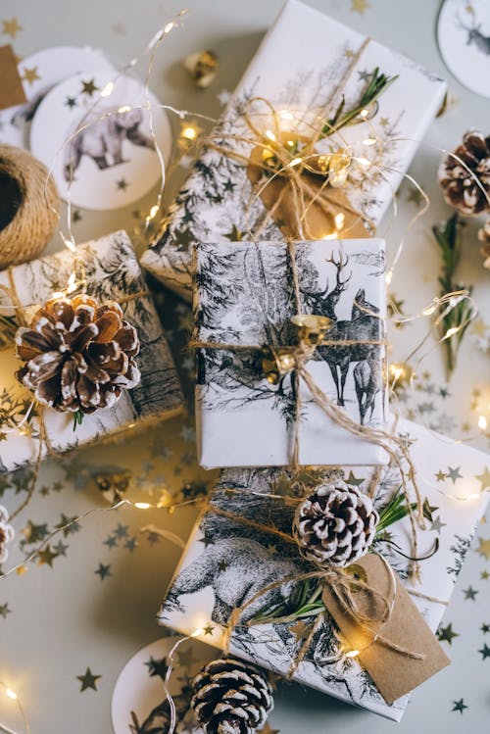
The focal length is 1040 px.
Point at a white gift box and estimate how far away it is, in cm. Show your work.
Position in the image: (264, 318)
Edges: (273, 465), (303, 242)
Span in pixels = √((303 − 273)² + (465 − 242)²) = 225 px
Real span ≈ 13.0 cm
Depth = focal length × real span / span in pixels = 1040 × 13.0 / 225 = 60.1 cm
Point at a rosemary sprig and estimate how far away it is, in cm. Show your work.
Position in the image: (448, 284)
Edges: (450, 218), (450, 376)
Span in pixels = 376 − 218 = 158 px
Real span ≈ 10.7 cm
Depth = focal length × real span / span in pixels = 1040 × 10.7 / 158 = 70.4 cm
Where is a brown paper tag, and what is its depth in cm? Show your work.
Position in the image: (396, 630)
Edges: (357, 562), (417, 685)
Span in pixels = √((417 − 357)² + (685 − 562)²) = 137 px
Real span ≈ 8.2 cm
Depth = focal length × real span / span in pixels = 1040 × 8.2 / 137 = 62.2 cm
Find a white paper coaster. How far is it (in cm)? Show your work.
Position in the image: (101, 141)
Edges: (57, 85), (143, 195)
Span in pixels = √((143 − 57)² + (195 − 85)²) = 140 px
Real span ≈ 9.5 cm
Depth = focal length × real span / span in pixels = 1040 × 9.5 / 140 = 70.6 cm
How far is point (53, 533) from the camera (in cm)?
67.4
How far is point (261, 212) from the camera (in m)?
0.644
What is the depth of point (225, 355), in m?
0.596
